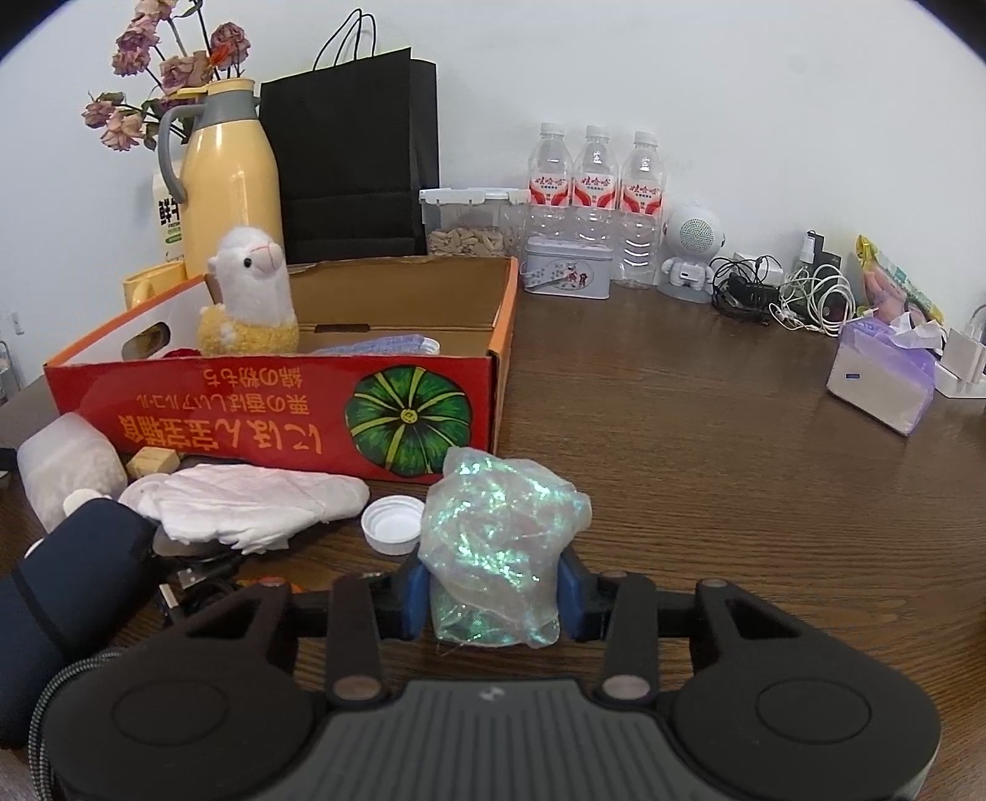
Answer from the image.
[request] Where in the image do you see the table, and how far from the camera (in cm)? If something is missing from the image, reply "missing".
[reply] (709,463), 24.8 centimetres
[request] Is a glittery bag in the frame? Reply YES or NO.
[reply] YES
